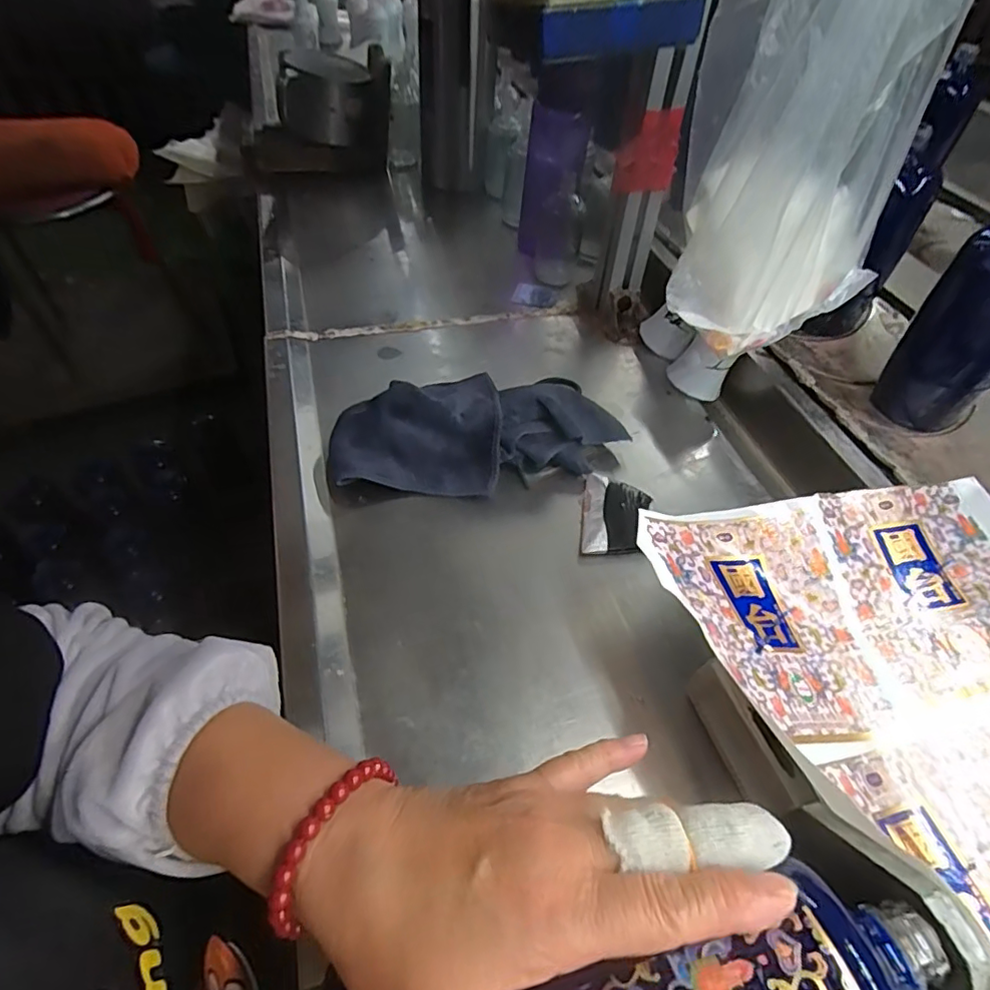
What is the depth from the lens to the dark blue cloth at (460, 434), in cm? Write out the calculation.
Edges: (330, 434), (630, 436)
Actual size parallel to the image plane ≈ 26.3 cm
Size in the image = √((630 − 330)² + (436 − 434)²) = 300 px
Focal length ≈ 560 px
Depth = focal length × actual size ÷ size in the image = 560 × 26.3 ÷ 300 = 49.1 cm
